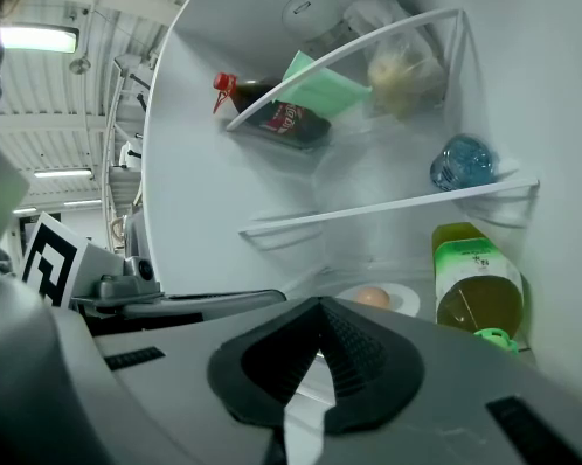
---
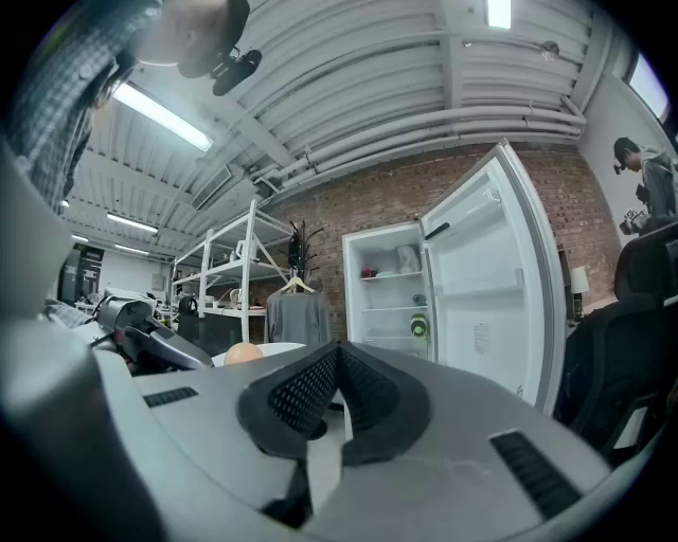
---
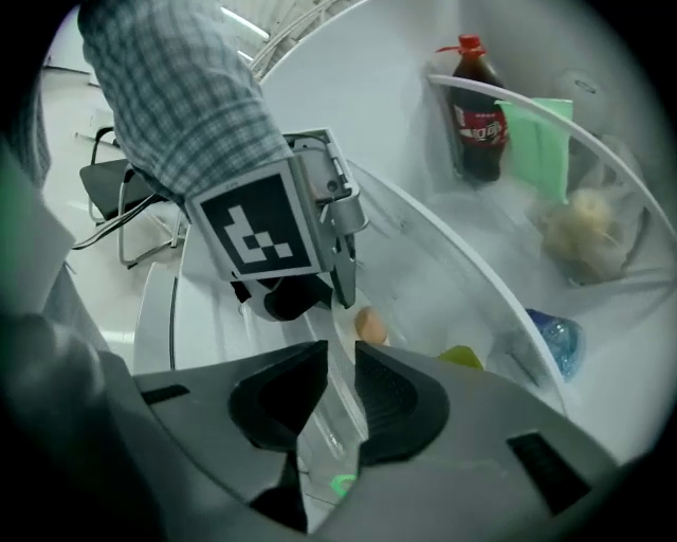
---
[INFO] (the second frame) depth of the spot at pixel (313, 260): 1717 mm
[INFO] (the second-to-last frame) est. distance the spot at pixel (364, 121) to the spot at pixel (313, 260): 1647 mm
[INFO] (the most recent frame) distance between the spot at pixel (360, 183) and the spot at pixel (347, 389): 298 mm
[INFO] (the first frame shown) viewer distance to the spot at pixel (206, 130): 282 mm
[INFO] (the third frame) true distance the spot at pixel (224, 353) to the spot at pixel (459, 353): 391 mm
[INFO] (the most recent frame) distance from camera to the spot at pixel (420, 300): 375 mm
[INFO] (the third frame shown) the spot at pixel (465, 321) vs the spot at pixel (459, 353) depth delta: 76 mm
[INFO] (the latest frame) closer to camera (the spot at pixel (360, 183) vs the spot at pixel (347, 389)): the spot at pixel (347, 389)
